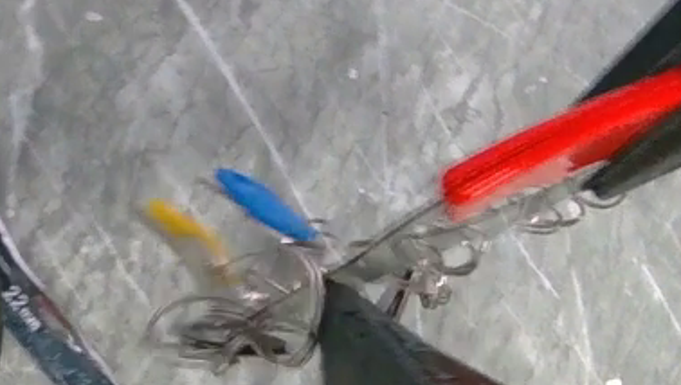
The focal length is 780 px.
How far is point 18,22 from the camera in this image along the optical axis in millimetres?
264

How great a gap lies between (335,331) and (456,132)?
224mm

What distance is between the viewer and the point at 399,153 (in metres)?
0.332

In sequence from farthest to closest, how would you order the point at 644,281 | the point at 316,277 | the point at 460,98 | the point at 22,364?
the point at 644,281 > the point at 460,98 > the point at 22,364 > the point at 316,277

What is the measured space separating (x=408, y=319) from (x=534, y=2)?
0.158 m

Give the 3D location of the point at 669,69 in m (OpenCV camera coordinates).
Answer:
(0.056, -0.021, 0.147)

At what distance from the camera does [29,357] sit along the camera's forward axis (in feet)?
0.820

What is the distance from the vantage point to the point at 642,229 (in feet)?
1.271

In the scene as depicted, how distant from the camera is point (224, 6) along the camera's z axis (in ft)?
0.995

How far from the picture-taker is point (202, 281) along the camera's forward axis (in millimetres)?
285

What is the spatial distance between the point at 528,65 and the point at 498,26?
0.074ft

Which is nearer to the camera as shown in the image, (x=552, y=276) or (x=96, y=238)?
(x=96, y=238)

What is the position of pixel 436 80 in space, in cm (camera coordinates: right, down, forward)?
(3.9, -4.8, 34.5)

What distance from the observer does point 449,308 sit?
0.333 meters

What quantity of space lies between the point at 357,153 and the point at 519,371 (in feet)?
0.380

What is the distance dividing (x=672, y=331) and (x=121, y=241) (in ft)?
0.851

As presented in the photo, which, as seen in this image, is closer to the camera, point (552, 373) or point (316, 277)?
point (316, 277)

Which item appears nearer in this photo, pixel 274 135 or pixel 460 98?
pixel 274 135

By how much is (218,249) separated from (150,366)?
5.0 cm

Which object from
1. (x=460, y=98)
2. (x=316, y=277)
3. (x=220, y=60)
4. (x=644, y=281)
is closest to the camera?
(x=316, y=277)

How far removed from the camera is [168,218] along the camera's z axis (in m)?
0.280

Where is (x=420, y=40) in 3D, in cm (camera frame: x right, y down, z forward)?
(3.2, -6.5, 34.4)

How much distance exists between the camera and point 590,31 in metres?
0.389
